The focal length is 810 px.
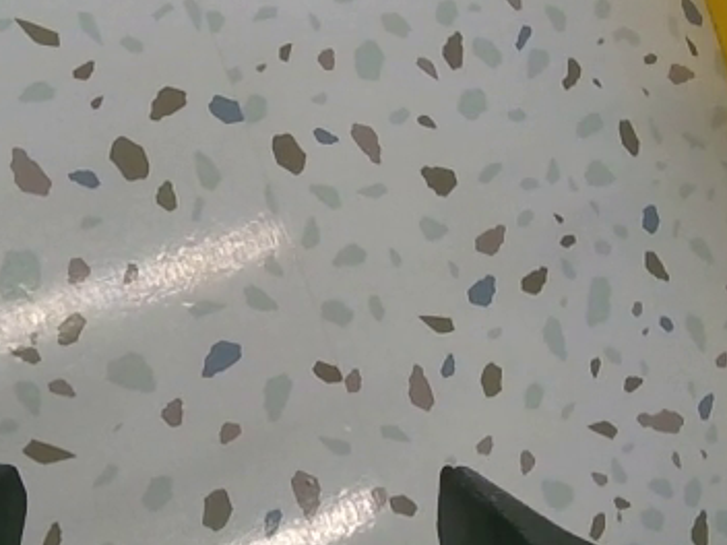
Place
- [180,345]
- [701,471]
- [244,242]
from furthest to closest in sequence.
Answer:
[701,471] → [244,242] → [180,345]

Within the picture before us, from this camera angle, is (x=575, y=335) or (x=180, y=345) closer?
(x=180, y=345)

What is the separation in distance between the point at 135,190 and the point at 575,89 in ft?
0.809

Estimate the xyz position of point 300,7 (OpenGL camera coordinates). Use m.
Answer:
(-0.030, 0.120, -0.378)

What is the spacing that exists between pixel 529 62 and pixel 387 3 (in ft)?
0.278

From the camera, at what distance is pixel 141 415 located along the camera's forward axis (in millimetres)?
301

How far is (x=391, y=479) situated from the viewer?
0.346 meters

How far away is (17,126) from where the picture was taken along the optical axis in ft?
0.997

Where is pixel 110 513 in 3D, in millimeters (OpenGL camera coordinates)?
(-95, -90, -287)

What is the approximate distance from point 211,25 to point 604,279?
0.231 metres

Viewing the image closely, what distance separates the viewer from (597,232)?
434 millimetres

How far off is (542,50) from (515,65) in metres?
0.021

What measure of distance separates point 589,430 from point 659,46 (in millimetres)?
227

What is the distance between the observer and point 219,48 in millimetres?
353

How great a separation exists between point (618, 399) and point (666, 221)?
10.6 centimetres

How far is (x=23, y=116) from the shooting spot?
1.003ft

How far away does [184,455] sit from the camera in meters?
0.306

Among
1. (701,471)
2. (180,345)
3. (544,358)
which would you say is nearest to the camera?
(180,345)

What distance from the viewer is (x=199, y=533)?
302mm

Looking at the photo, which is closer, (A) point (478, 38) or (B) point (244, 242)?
(B) point (244, 242)

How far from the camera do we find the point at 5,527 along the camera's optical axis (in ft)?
0.418

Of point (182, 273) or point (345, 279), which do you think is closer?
point (182, 273)

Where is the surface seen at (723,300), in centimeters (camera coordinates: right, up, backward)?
(19.7, -1.7, -46.8)
